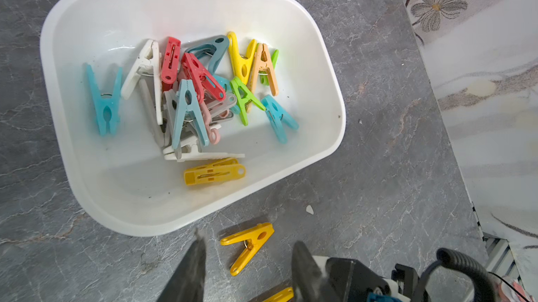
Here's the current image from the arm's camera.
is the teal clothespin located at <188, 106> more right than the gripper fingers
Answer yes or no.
No
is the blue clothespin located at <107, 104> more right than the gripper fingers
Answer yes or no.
No
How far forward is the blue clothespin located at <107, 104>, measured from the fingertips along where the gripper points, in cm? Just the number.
11
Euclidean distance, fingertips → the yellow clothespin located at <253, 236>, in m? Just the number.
0.14
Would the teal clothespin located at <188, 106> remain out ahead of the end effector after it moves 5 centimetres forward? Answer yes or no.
Yes
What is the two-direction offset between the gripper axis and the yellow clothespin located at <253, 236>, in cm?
right 1 and down 11
